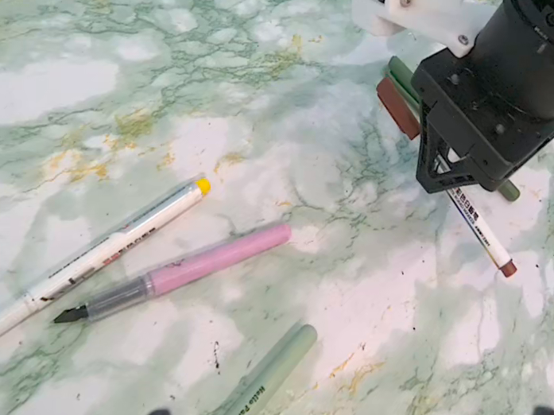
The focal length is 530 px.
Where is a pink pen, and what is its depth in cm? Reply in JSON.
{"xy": [244, 247], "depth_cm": 29.0}
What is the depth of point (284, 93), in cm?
37.3
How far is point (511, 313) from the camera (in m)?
0.337
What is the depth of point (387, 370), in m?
0.288
